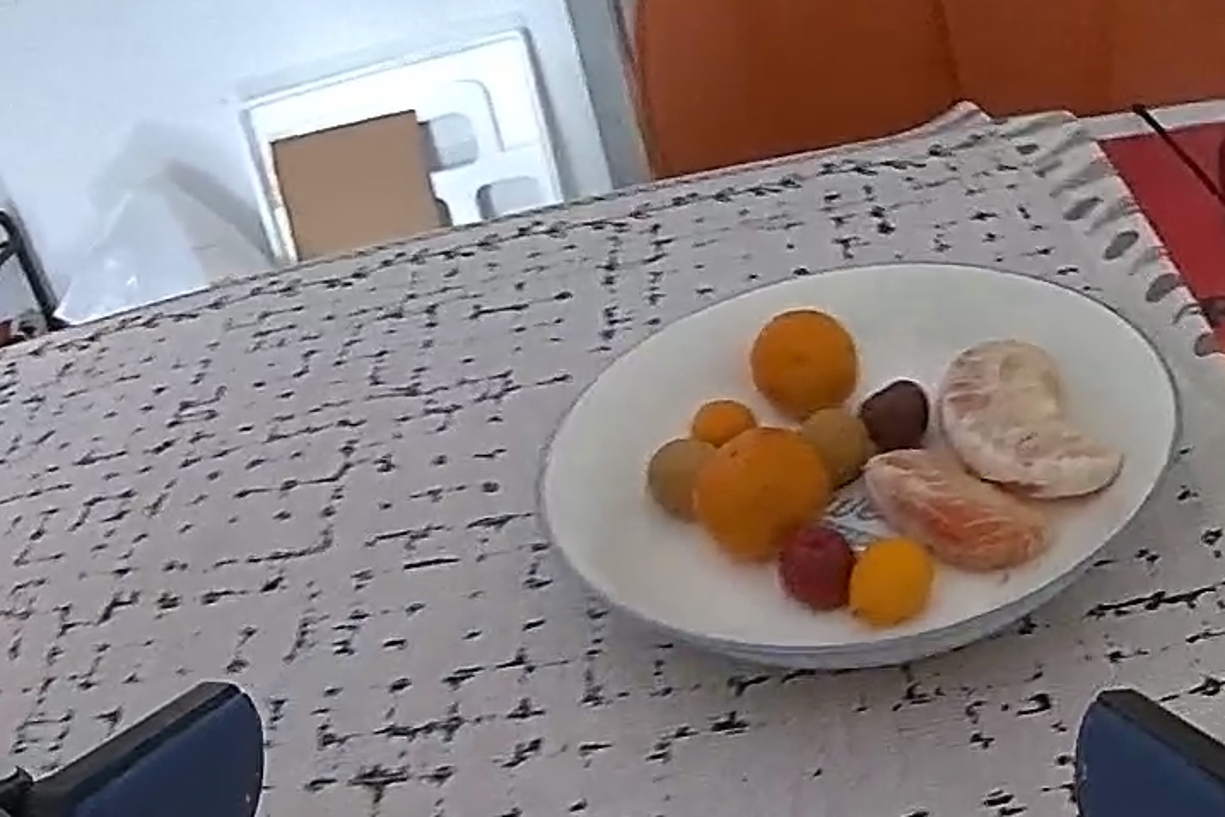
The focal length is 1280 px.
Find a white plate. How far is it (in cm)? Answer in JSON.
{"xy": [1085, 330], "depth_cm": 42.7}
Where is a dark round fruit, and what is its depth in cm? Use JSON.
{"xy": [896, 414], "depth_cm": 43.1}
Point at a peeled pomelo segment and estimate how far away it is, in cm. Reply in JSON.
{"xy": [1010, 429], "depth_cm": 40.3}
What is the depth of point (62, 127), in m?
1.91
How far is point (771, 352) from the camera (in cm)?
45.7
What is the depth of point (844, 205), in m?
0.62
